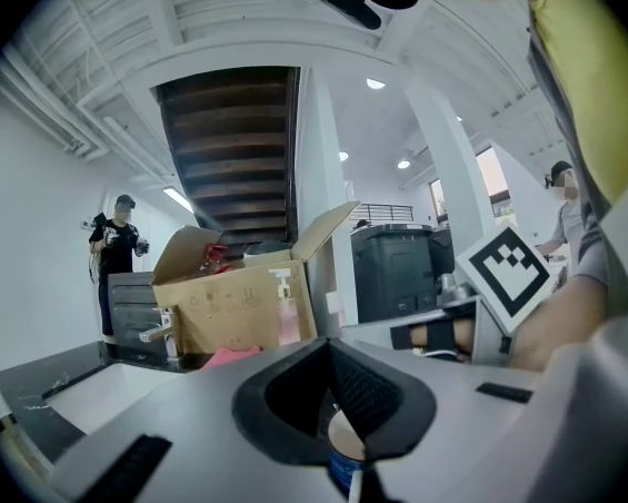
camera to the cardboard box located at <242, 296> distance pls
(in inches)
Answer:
Roughly 17.9 in.
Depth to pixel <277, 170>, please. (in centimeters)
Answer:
Around 177.0 cm.
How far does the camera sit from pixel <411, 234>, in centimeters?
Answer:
I'd estimate 94.0 cm.
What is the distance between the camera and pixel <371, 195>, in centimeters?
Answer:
I'd say 641.9 cm.
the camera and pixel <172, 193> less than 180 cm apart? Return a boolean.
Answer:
False
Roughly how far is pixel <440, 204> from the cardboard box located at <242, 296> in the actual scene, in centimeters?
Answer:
It comes to 865.6 cm.
